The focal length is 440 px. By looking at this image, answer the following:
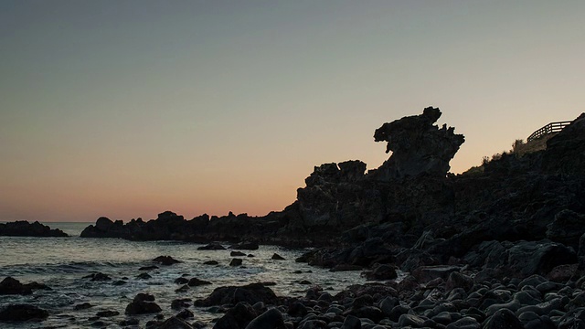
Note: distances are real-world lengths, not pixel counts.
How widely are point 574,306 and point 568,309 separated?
26 centimetres

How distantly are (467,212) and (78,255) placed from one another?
50678 mm

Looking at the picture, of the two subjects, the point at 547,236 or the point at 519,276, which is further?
the point at 547,236

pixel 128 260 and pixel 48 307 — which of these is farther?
pixel 128 260

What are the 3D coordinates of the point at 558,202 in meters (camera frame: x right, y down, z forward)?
(18.60, 2.66, 30.70)

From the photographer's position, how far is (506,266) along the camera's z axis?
21828mm

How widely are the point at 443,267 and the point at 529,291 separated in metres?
12.5

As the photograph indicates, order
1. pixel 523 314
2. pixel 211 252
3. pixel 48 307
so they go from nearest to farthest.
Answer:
1. pixel 523 314
2. pixel 48 307
3. pixel 211 252

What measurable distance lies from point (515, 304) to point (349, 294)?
34.5 ft

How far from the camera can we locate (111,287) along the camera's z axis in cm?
2744

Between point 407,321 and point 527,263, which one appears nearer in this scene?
point 407,321

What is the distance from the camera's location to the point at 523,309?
11.0m

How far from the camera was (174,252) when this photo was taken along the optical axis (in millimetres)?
68062

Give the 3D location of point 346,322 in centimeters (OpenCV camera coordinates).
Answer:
(154, 445, 1238)

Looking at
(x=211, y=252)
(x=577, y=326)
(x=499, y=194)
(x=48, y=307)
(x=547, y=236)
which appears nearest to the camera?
(x=577, y=326)

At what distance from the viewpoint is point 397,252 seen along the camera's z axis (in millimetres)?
44438

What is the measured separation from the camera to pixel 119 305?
2073 cm

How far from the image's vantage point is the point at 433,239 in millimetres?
37250

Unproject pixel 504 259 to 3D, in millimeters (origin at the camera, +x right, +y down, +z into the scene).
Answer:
(11489, 5137, 23797)

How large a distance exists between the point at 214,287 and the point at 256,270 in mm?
12624

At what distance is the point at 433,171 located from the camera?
74.4m

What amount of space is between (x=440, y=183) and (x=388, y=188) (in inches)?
526

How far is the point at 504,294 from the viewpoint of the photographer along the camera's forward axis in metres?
14.7
